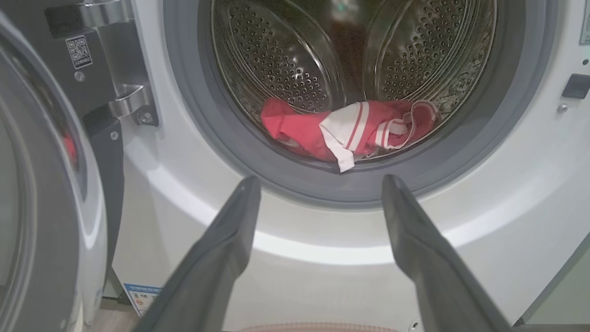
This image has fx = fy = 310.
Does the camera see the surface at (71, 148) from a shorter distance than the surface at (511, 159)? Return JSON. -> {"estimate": true}
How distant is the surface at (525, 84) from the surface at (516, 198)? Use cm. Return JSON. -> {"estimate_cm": 13.7}
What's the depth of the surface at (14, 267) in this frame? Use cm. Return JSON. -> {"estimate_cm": 21.0}
